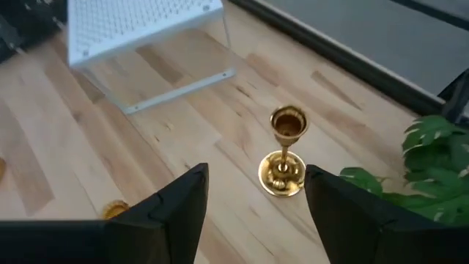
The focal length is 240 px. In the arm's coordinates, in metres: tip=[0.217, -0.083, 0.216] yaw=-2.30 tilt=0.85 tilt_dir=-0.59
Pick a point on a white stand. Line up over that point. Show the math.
White stand: at (114, 26)
Going straight down, the gripper lands at: (269, 229)
Error right in the image ≈ -0.196 m
Error up in the image ≈ 0.250 m
Image right, in the arm's axes = (cos(yaw), sin(yaw)) = (cos(-2.30), sin(-2.30)) = (-0.666, -0.746)
Image up, in the arm's axes = (-sin(yaw), cos(yaw)) = (0.746, -0.666)
Move = error right × image right + error up × image up = -0.196 × (-0.666, -0.746) + 0.250 × (0.746, -0.666) = (0.317, -0.020) m
Target = tip + move = (0.217, -0.083) + (0.317, -0.020) = (0.534, -0.103) m
Distance to move = √(0.317² + (-0.020)²) = 0.318 m
Lined up already (within 0.02 m)? 0.318 ≥ 0.02, so no
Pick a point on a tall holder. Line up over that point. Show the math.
Tall holder: at (282, 168)
Going straight down, the gripper lands at: (269, 229)
Error right in the image ≈ 0.024 m
Error up in the image ≈ 0.081 m
Image right, in the arm's axes = (cos(yaw), sin(yaw)) = (cos(-2.30), sin(-2.30)) = (-0.666, -0.746)
Image up, in the arm's axes = (-sin(yaw), cos(yaw)) = (0.746, -0.666)
Move = error right × image right + error up × image up = 0.024 × (-0.666, -0.746) + 0.081 × (0.746, -0.666) = (0.044, -0.072) m
Target = tip + move = (0.217, -0.083) + (0.044, -0.072) = (0.261, -0.155) m
Distance to move = √(0.044² + (-0.072)²) = 0.084 m
Lined up already (within 0.02 m)? 0.084 ≥ 0.02, so no
